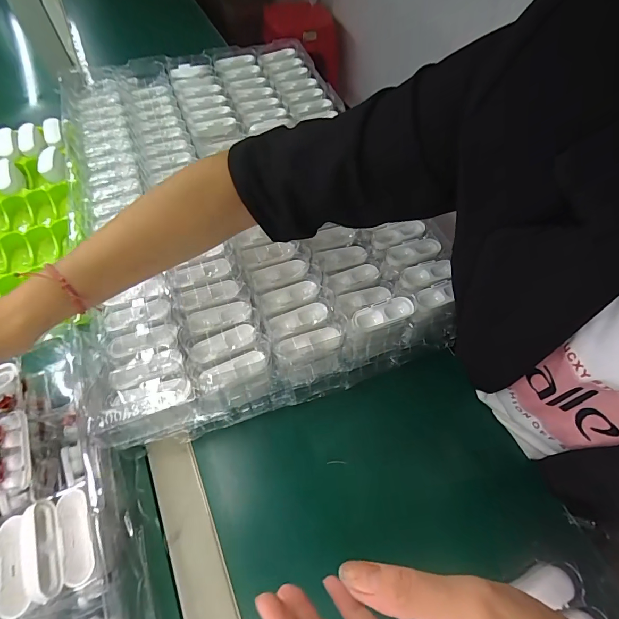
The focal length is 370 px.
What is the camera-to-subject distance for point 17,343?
10.41 inches

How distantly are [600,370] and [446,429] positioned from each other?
20.8cm

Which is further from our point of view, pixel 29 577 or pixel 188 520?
pixel 188 520

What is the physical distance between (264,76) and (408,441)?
1.988ft

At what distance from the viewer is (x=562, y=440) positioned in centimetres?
28.1

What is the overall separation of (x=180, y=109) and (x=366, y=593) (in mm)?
634

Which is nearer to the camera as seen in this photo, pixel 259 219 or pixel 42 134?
pixel 259 219

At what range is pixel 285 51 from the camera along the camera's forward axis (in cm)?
64.0

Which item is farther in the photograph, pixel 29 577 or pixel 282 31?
pixel 282 31

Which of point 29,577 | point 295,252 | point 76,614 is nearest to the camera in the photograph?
point 29,577

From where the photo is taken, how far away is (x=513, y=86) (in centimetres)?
19.0

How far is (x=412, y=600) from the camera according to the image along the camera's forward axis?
0.17 meters

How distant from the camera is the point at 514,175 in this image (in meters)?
0.22

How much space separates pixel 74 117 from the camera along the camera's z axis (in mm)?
536

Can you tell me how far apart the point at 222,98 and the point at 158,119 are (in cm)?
10.5

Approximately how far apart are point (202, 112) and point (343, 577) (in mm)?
592

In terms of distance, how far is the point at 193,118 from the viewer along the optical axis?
541mm

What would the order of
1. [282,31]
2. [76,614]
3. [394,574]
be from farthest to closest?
[282,31]
[76,614]
[394,574]

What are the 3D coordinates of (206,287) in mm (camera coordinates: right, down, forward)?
(-110, -23, 394)

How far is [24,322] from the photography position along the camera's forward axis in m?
0.26

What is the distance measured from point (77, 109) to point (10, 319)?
0.45 m

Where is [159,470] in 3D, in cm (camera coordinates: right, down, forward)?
(-14.4, 15.5, 35.2)

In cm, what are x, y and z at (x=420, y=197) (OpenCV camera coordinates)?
(8.6, -8.6, 28.3)
